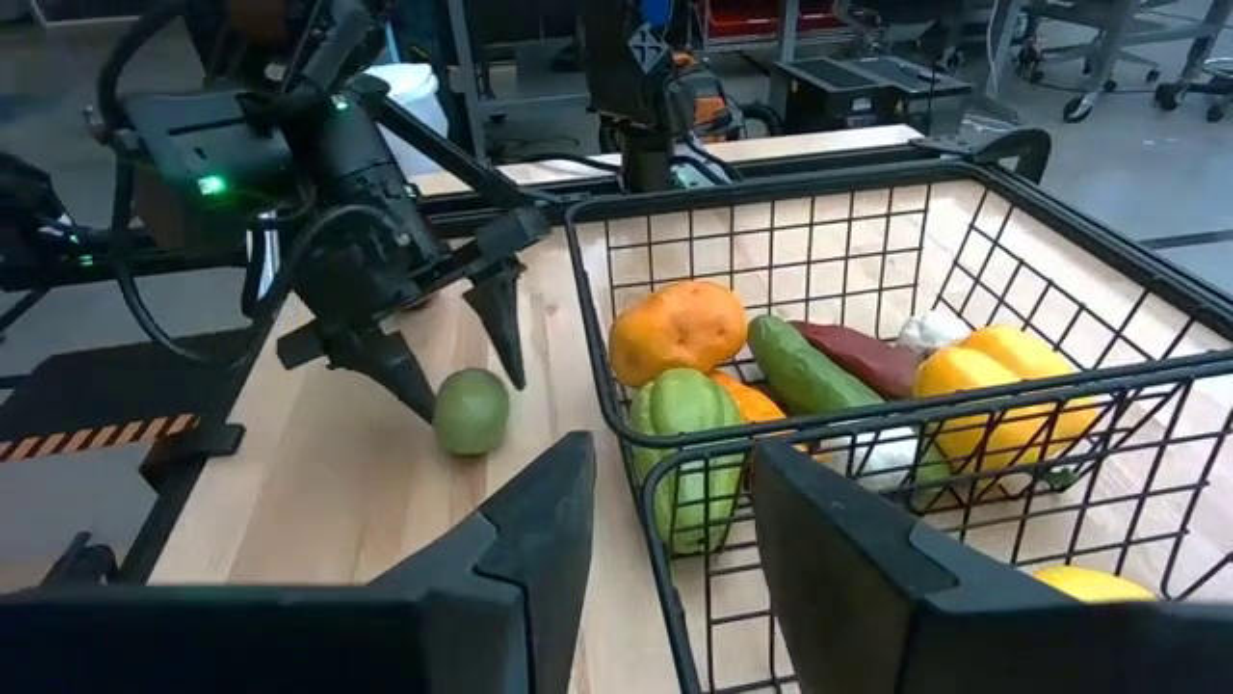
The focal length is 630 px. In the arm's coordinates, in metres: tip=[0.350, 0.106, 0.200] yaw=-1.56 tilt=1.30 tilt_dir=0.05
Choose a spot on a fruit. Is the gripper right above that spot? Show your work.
Fruit: pixel (472, 409)
Spot straight below the gripper: below the image
Offset right in the image ≈ -0.122 m
Offset up in the image ≈ 0.207 m
Image right, in the arm's axes = (cos(yaw), sin(yaw)) = (cos(-1.56), sin(-1.56)) = (0.011, -1.000)
Image up, in the arm's axes = (-sin(yaw), cos(yaw)) = (1.000, 0.011)
Move = offset right × image right + offset up × image up = -0.122 × (0.011, -1.000) + 0.207 × (1.000, 0.011) = (0.206, 0.124) m
New position = tip + move = (0.350, 0.106) + (0.206, 0.124) = (0.556, 0.230) m
Length of the move = √(0.206² + 0.124²) = 0.240 m
Lined up (within 0.02 m)? 0.240 ≥ 0.02, so no
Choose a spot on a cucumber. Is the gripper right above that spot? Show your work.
Cucumber: pixel (819, 376)
Spot straight below the gripper: below the image
Offset right in the image ≈ 0.087 m
Offset up in the image ≈ 0.217 m
Image right, in the arm's axes = (cos(yaw), sin(yaw)) = (cos(-1.56), sin(-1.56)) = (0.011, -1.000)
Image up, in the arm's axes = (-sin(yaw), cos(yaw)) = (1.000, 0.011)
Move = offset right × image right + offset up × image up = 0.087 × (0.011, -1.000) + 0.217 × (1.000, 0.011) = (0.218, -0.085) m
New position = tip + move = (0.350, 0.106) + (0.218, -0.085) = (0.568, 0.021) m
Length of the move = √(0.218² + (-0.085)²) = 0.234 m
Lined up (within 0.02 m)? 0.234 ≥ 0.02, so no
